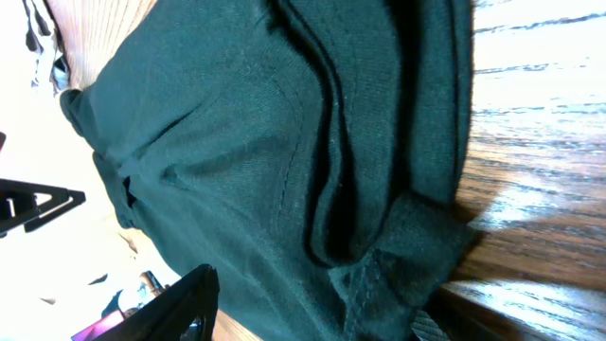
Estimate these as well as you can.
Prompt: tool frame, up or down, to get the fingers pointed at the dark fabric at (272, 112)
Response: up

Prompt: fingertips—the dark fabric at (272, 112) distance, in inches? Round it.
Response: 2 inches

